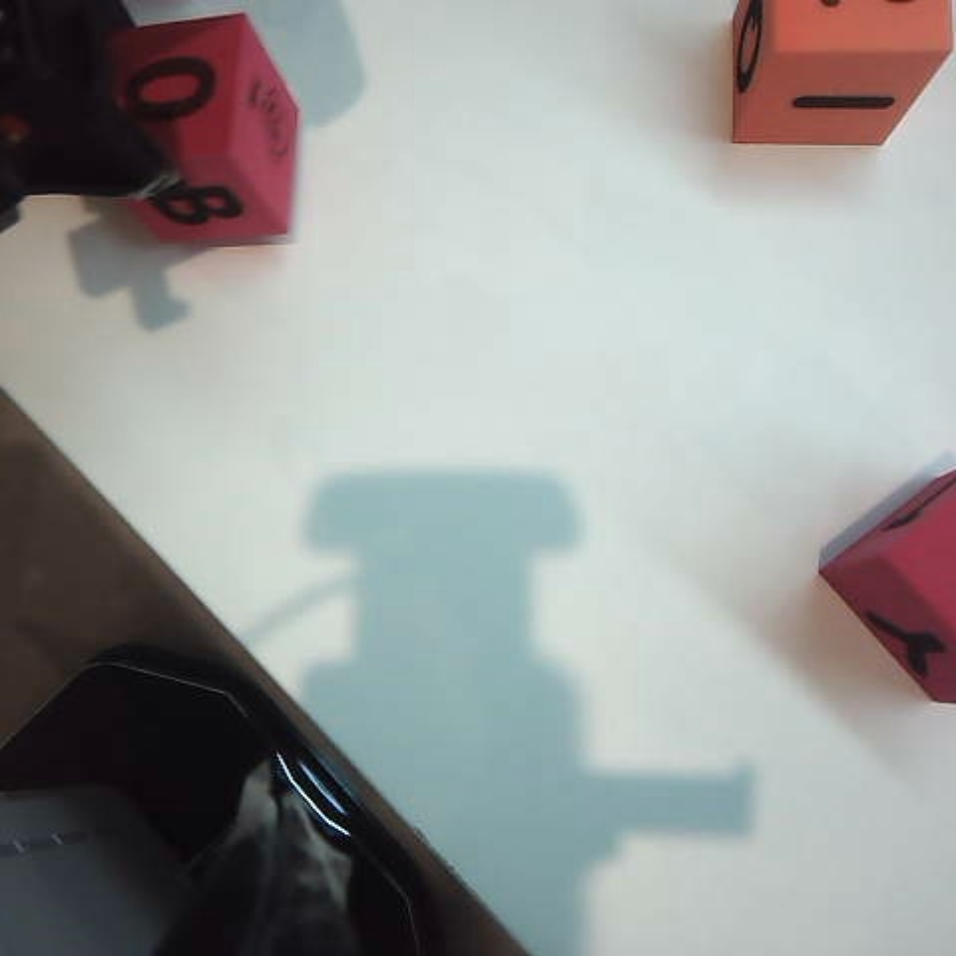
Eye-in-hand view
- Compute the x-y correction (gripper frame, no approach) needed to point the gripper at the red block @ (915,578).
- 15.1 cm right, 6.6 cm down
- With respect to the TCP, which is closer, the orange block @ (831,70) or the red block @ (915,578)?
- The red block
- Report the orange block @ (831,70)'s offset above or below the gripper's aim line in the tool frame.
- 4.2 cm up
